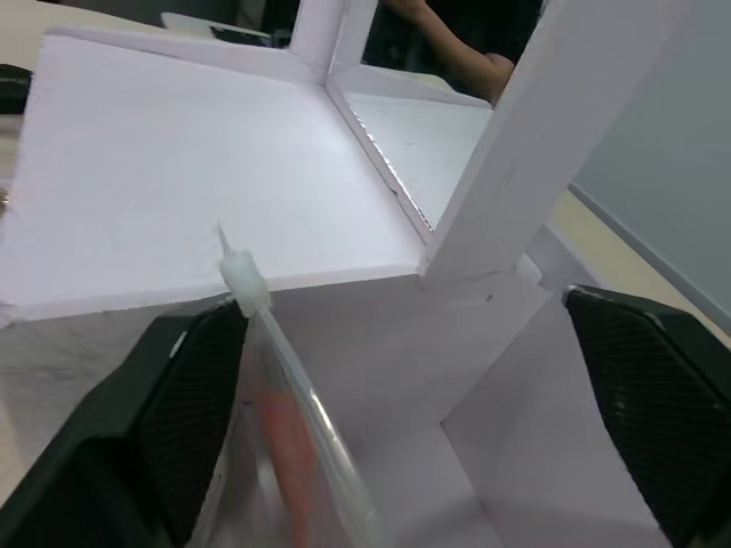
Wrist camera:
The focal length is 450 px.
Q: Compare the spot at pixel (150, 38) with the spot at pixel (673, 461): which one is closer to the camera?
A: The spot at pixel (673, 461)
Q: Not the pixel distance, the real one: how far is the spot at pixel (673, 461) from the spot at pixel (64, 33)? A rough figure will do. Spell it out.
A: Ten inches
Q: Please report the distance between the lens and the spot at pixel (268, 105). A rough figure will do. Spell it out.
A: Eight inches
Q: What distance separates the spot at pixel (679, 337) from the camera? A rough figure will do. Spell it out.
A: Three inches
